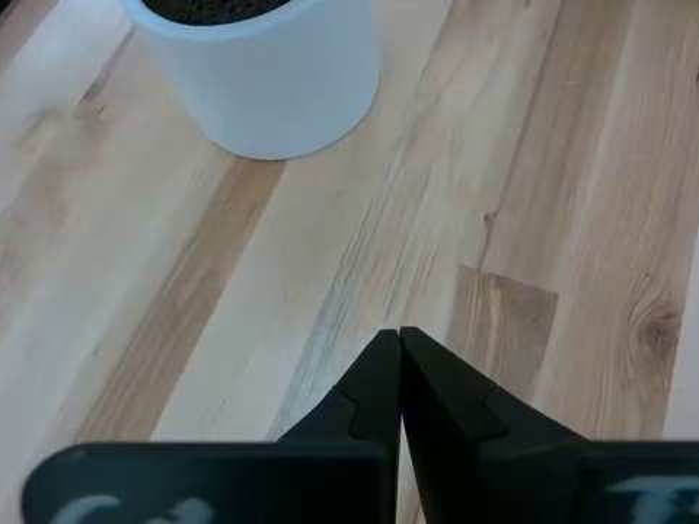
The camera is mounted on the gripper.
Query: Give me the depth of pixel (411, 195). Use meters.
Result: around 0.208 metres
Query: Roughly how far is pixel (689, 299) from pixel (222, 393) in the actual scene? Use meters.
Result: around 0.182 metres
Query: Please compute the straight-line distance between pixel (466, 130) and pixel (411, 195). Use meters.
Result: around 0.042 metres
